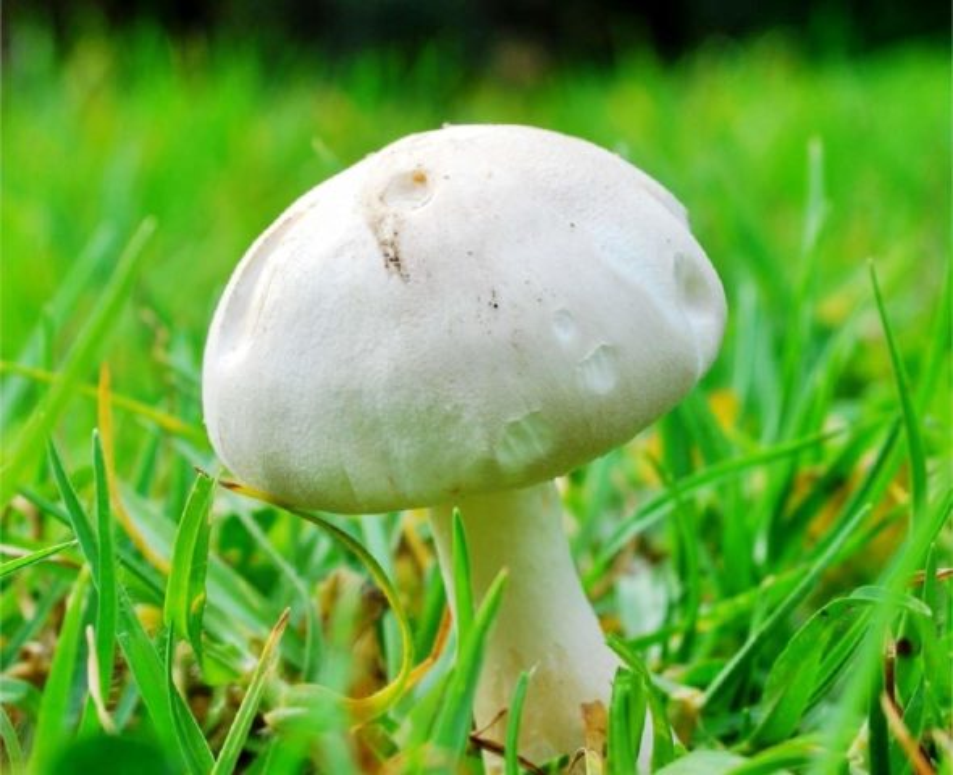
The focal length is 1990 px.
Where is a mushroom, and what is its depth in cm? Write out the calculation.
Location: (470, 368)
Endpoints: (432, 131), (528, 756)
Size in the image = √((528 − 432)² + (756 − 131)²) = 632 px
Physical size ≈ 7.4 cm
Distance from the camera = focal length × physical size ÷ size in the image = 1990 × 7.4 ÷ 632 = 23.3 cm
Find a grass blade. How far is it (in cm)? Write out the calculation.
Location: (105, 573)
Endpoints: (96, 435), (105, 696)
Size in the image = √((105 − 96)² + (696 − 435)²) = 261 px
Physical size ≈ 3.2 cm
Distance from the camera = focal length × physical size ÷ size in the image = 1990 × 3.2 ÷ 261 = 24.4 cm
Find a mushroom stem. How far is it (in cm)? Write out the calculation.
Location: (532, 617)
Endpoints: (503, 491), (564, 753)
Size in the image = √((564 − 503)² + (753 − 491)²) = 269 px
Physical size ≈ 3.5 cm
Distance from the camera = focal length × physical size ÷ size in the image = 1990 × 3.5 ÷ 269 = 25.9 cm
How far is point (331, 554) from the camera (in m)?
0.322
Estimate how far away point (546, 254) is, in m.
0.231
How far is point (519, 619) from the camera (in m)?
0.261
